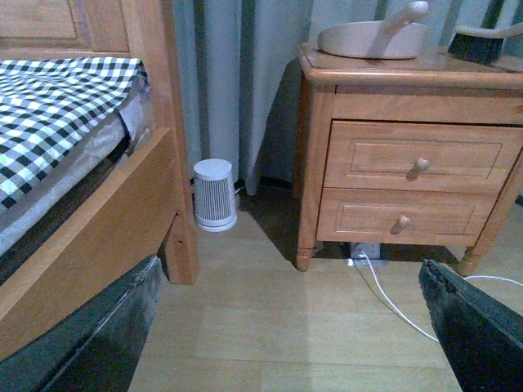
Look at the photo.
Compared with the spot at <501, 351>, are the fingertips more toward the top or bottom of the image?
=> top
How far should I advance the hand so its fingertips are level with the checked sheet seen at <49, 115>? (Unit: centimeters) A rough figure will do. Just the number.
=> 25
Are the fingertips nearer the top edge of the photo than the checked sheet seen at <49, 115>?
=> no
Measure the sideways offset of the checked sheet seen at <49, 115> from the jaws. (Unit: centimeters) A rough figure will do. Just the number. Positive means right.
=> -22
